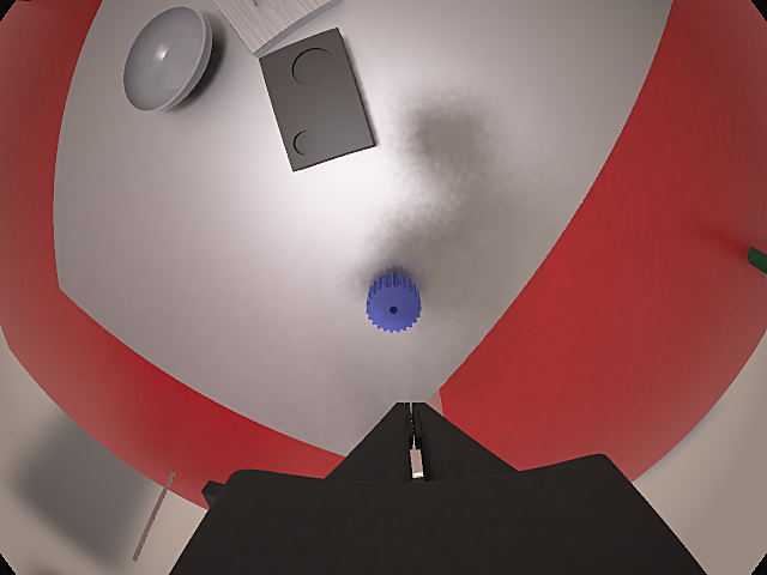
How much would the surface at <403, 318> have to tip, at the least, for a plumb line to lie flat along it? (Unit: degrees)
about 89°
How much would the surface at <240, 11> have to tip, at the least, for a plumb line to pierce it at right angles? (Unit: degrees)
about 0°
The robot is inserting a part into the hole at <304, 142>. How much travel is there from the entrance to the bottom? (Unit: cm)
about 0.4cm
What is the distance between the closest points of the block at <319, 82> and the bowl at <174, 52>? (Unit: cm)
about 4.2cm
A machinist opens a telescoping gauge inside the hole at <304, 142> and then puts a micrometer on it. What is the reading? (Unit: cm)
about 1.6cm
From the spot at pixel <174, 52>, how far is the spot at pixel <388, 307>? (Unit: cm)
about 27.8cm
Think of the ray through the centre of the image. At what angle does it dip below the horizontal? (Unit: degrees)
about 64°
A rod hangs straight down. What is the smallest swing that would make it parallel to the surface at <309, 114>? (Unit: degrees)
about 90°
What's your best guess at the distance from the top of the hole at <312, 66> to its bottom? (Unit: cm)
about 0.3cm
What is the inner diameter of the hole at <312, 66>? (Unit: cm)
about 2.7cm
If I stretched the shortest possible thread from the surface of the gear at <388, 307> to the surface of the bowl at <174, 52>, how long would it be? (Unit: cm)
about 20.2cm
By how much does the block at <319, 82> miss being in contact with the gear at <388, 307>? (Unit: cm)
about 9.2cm
